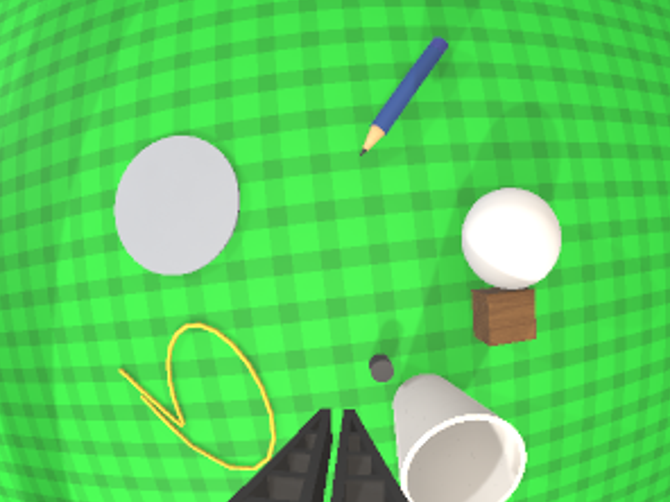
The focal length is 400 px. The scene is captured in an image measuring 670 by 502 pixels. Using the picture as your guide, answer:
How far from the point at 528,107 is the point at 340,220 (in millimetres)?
174

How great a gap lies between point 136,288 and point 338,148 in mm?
182

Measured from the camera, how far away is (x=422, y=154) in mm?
276

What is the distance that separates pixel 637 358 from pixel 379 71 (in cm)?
33.0

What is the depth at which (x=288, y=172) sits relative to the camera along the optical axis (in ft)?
0.907

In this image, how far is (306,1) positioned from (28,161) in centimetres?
27.5

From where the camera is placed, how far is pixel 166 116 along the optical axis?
0.277 metres

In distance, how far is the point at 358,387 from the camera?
276 millimetres

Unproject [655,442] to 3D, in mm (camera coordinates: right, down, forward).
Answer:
(317, 191, 273)

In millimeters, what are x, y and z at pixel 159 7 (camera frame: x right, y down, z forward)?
(-155, -208, 278)

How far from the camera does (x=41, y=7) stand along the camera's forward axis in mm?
279

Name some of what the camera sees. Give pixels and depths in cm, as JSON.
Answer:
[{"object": "coaster", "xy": [177, 204], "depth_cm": 27.3}, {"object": "cube", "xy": [503, 315], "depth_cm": 24.0}, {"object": "cup", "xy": [456, 455], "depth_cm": 23.0}, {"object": "marker", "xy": [404, 91], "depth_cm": 26.3}, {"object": "cap", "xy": [381, 367], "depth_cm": 25.6}, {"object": "ball", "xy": [510, 238], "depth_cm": 21.2}]

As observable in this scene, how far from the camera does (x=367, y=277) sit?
0.276 metres

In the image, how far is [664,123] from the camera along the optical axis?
0.899 ft

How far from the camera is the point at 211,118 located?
27.7 centimetres
